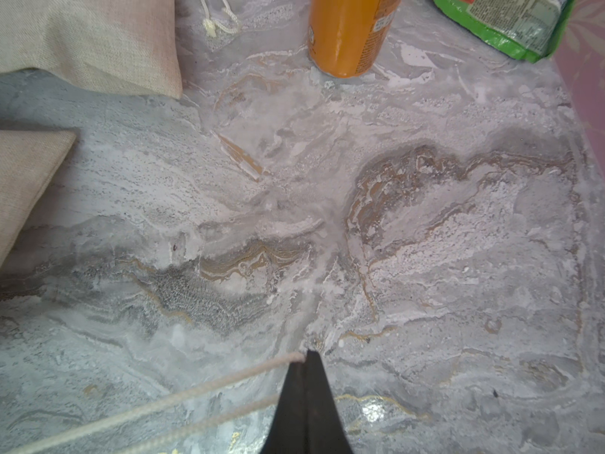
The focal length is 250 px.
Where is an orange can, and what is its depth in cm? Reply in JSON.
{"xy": [348, 24], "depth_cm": 17.7}
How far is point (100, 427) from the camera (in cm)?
17.8
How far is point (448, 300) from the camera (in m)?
0.21
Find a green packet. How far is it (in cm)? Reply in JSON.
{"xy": [519, 25], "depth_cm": 23.8}
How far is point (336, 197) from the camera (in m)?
0.22
